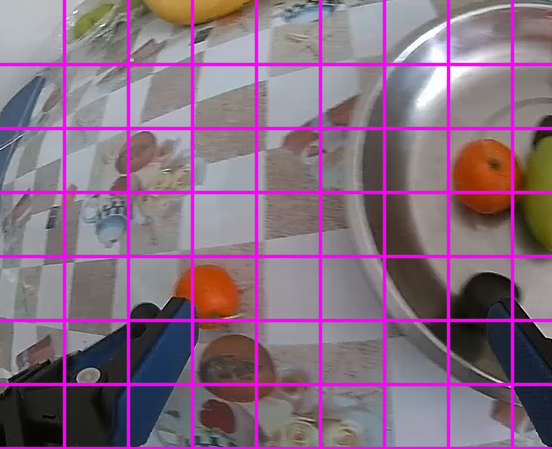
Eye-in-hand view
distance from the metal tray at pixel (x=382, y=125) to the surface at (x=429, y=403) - 15 centimeters
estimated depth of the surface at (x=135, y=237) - 27 centimeters
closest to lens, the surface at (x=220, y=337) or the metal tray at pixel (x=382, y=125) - the metal tray at pixel (x=382, y=125)
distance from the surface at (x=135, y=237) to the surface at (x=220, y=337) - 11 centimeters
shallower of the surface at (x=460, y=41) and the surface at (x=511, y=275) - the surface at (x=511, y=275)
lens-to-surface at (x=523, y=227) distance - 15 centimeters
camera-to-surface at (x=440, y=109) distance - 19 centimeters
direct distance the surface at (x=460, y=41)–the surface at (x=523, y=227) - 12 centimeters
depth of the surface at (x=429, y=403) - 15 centimeters
